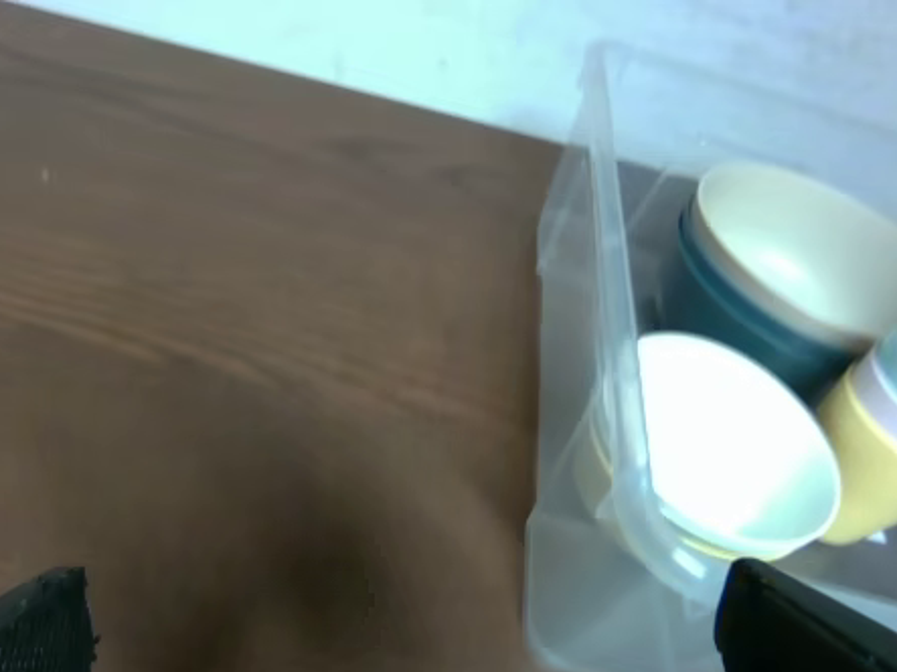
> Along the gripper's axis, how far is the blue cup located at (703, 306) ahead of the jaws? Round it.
Something like 29cm.
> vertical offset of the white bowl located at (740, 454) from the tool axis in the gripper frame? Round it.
It's 12cm down.
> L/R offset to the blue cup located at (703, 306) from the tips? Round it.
Probably 18cm to the right.
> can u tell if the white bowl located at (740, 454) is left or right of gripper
Right!
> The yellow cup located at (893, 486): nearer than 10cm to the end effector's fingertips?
No
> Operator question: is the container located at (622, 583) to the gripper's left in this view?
No
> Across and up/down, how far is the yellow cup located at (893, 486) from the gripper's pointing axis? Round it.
Move 25cm to the right and 12cm down.
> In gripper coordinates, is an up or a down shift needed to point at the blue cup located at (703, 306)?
Go down.
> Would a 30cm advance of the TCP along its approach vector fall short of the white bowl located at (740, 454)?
No
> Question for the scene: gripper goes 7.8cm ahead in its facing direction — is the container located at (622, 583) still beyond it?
Yes
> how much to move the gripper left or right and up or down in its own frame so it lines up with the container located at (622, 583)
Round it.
It's 8cm to the right and 10cm down.
